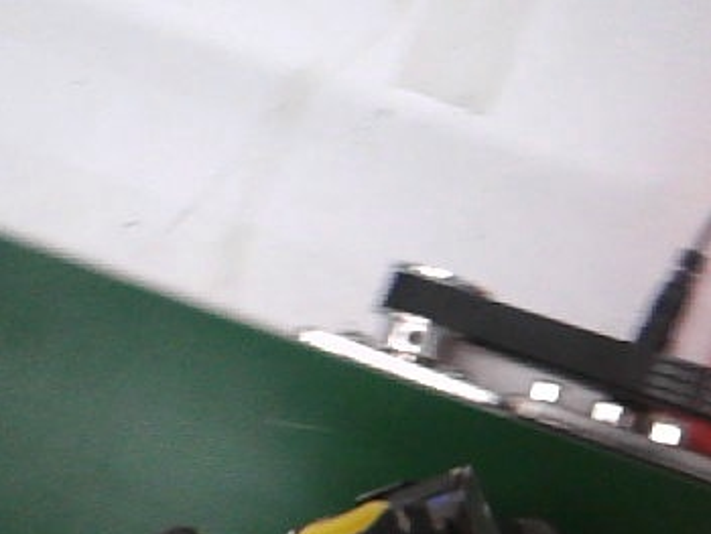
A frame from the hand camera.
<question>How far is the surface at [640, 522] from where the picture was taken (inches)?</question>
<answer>8.1 inches or so.</answer>
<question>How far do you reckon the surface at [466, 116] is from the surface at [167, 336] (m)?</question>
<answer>Just about 0.123 meters.</answer>
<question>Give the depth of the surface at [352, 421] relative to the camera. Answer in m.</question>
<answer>Roughly 0.211 meters.</answer>
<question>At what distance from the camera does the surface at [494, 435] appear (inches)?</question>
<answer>Depth: 8.2 inches.</answer>
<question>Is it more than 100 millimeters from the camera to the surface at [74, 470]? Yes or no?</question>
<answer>yes</answer>
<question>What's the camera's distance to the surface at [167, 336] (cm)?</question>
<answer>Approximately 21.6 centimeters.</answer>
